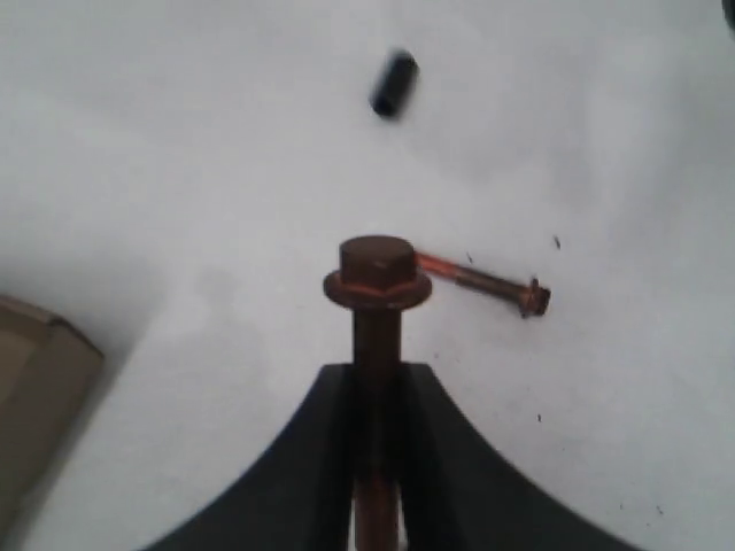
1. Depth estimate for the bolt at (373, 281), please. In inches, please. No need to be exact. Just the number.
4
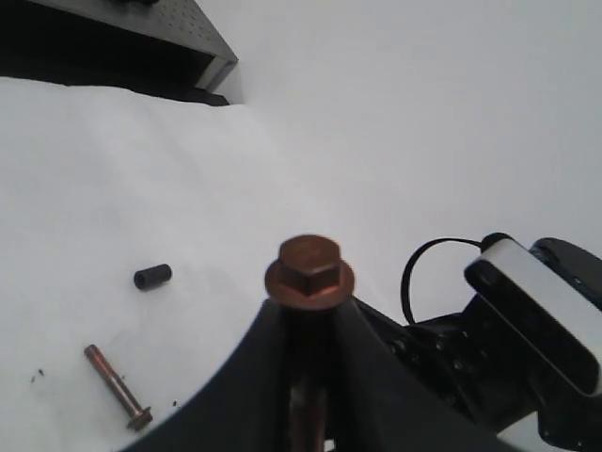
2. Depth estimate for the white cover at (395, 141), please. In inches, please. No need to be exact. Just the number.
29
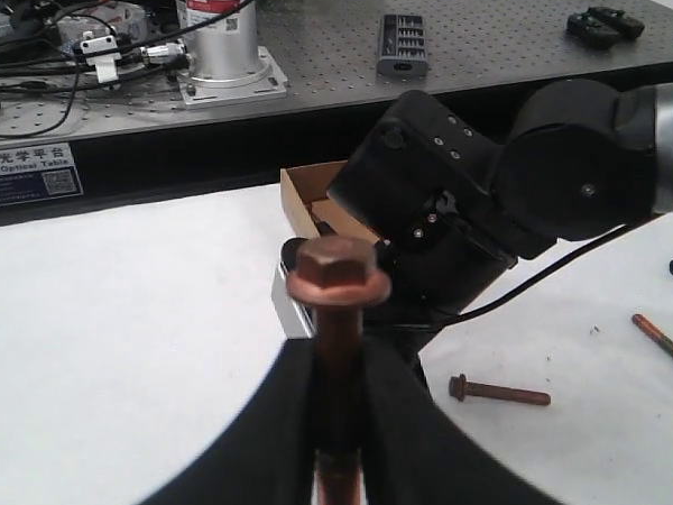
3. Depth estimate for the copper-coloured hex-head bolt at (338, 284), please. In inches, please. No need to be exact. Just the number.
4
